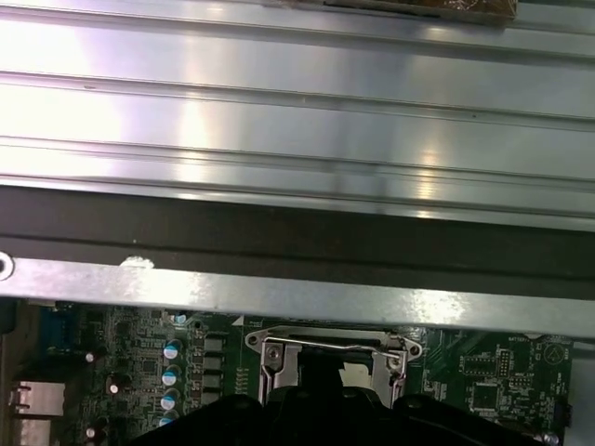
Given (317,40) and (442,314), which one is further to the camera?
(317,40)

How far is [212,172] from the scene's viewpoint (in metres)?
0.238

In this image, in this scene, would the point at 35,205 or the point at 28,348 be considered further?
the point at 28,348

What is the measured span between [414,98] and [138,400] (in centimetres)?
25.2

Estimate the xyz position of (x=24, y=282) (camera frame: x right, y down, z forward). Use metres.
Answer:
(-0.046, 0.009, 0.061)

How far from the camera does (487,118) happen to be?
241 millimetres

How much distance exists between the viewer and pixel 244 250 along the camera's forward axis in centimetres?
6.2

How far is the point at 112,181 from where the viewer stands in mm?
232

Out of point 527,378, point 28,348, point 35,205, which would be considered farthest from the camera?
point 527,378

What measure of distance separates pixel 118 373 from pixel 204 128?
157 mm

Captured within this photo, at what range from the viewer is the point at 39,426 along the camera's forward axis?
0.605 feet

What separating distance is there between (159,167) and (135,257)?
0.189 metres

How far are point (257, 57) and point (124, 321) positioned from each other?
0.582 ft

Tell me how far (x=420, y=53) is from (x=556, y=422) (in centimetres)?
24.3

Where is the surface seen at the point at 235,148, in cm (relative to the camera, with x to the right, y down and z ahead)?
(-4.0, -5.1, 23.6)

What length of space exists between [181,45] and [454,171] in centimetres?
19.2

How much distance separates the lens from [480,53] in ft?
0.774

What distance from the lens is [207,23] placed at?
8.75 inches

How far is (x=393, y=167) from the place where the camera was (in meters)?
0.243

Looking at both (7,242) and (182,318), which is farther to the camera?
(182,318)

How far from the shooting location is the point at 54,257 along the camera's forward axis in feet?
0.200

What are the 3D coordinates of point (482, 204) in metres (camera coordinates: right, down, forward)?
(0.124, -0.015, 0.244)

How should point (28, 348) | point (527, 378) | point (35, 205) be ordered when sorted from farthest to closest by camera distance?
point (527, 378) → point (28, 348) → point (35, 205)
